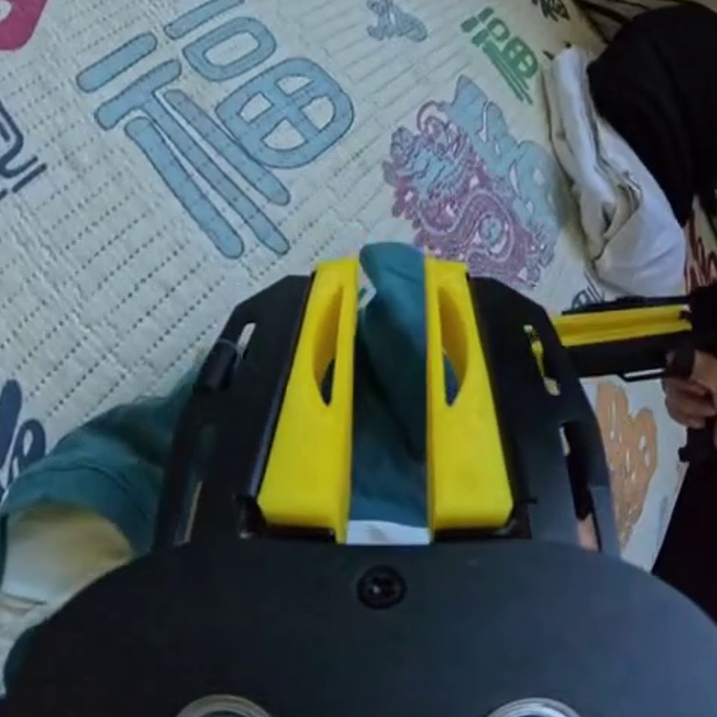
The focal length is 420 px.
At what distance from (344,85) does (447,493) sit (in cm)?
30.0

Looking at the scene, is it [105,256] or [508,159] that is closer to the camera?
[105,256]

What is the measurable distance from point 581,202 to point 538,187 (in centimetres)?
4.7

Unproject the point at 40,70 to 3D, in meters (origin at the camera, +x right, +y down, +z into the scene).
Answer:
(-0.205, -0.161, 0.180)

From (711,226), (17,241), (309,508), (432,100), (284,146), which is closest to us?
(309,508)

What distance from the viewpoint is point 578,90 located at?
0.36m

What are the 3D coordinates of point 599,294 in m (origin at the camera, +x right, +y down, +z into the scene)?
(0.248, -0.056, 0.392)

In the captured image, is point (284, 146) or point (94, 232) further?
point (284, 146)

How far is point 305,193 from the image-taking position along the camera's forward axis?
258 mm

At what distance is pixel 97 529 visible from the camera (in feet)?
0.67

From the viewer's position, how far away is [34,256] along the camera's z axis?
0.627 feet

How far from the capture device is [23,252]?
18.8 centimetres

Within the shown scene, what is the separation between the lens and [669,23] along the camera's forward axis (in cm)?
31.5

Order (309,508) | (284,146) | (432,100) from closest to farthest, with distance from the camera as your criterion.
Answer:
(309,508) < (284,146) < (432,100)

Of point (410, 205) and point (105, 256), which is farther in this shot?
point (410, 205)

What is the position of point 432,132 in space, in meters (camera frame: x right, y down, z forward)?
(0.059, -0.178, 0.302)

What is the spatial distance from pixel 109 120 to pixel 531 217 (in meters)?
0.34

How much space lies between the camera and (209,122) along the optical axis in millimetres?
230

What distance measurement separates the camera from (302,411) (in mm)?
83

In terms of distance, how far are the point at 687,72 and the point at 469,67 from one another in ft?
0.98

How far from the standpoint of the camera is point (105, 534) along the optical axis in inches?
8.06

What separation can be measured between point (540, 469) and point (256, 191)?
9.11 inches

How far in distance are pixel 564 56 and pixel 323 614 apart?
1.735 ft
